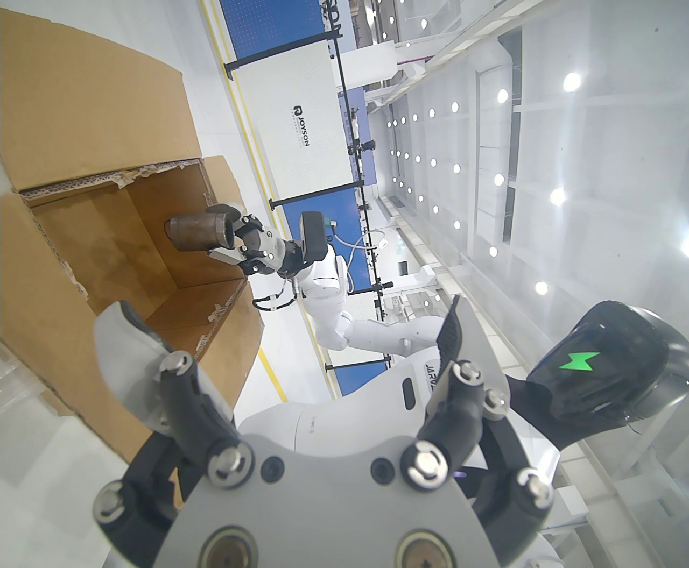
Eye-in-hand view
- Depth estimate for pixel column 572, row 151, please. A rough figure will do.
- 3.5 m.
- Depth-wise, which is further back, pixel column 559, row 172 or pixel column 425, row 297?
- Pixel column 425, row 297.
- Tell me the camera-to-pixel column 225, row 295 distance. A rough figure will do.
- 0.5 m.
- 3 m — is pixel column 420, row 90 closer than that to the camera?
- No.
